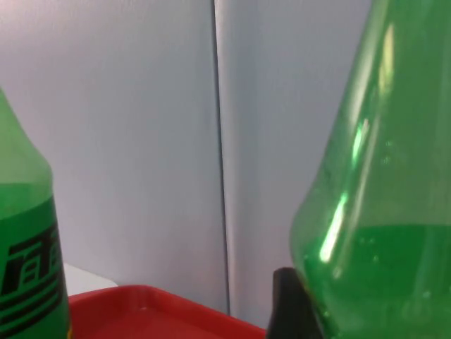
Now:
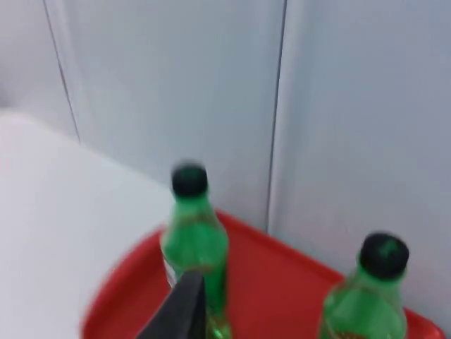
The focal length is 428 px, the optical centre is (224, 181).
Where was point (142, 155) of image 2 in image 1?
hidden
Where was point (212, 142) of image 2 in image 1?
[114, 162]
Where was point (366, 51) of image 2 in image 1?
out of view
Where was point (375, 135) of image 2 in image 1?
[358, 21]
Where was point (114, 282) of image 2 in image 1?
out of view
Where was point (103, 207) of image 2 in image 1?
out of view
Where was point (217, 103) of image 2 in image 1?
[112, 84]
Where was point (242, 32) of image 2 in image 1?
out of view
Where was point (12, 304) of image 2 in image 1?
out of view
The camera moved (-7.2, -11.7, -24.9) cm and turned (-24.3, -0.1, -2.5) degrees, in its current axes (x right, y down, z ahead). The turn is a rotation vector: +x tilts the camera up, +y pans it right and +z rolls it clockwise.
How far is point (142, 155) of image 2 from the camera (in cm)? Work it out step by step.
In image 1: hidden, so can't triangulate
Depth ≈ 70.2 cm
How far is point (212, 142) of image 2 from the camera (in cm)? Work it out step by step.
In image 1: (114, 162)
Lens distortion: small
Without the rotation = (114, 162) rotated by (24.3, 0.1, 2.5) degrees = (107, -41)
Parallax in y = -41 - 142 = -183 px
Pixels from centre = -41 - 181 = -222 px
Depth = (focal length · move down - pixels from centre · move ahead) / parallax = (428 · (-11.7) - (-222) · (-24.9)) / (-183) = (-5007.6 - 5527.8) / (-183) = -10535.4 / (-183) = 57.6 cm
